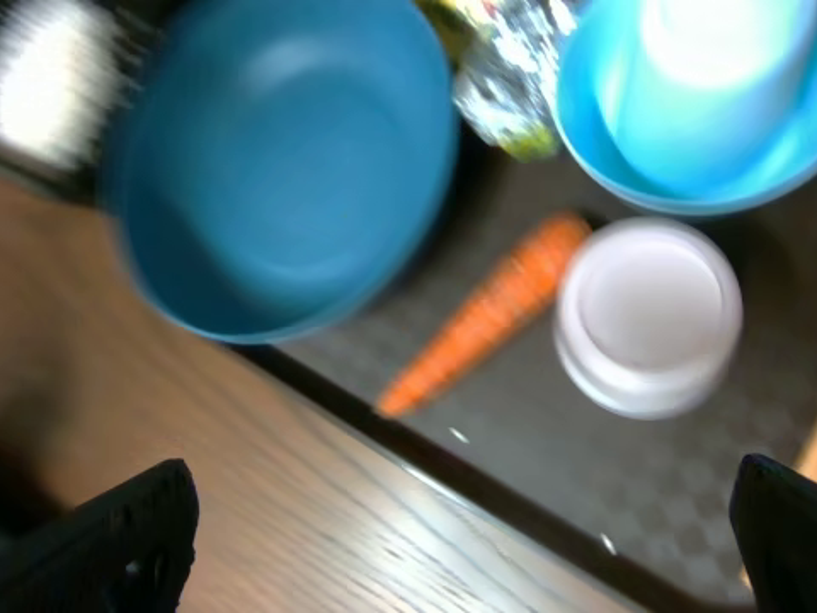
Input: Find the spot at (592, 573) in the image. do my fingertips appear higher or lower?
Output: higher
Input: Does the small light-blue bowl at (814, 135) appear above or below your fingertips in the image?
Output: above
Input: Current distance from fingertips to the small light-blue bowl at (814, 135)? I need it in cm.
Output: 21.3 cm
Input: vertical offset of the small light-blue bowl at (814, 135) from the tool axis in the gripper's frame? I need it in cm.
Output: 4.2 cm up
